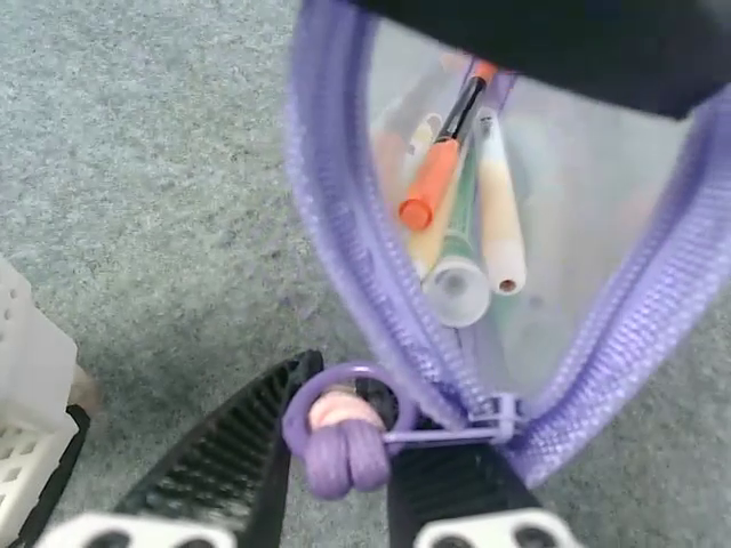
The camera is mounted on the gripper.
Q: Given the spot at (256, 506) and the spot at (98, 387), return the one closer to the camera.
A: The spot at (256, 506).
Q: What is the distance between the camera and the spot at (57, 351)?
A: Around 209 mm.
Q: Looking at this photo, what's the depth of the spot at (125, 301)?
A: Around 270 mm.
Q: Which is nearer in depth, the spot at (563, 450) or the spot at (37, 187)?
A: The spot at (563, 450).
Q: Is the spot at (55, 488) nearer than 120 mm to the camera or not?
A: Nope.
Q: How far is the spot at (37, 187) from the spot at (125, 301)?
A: Around 106 mm.
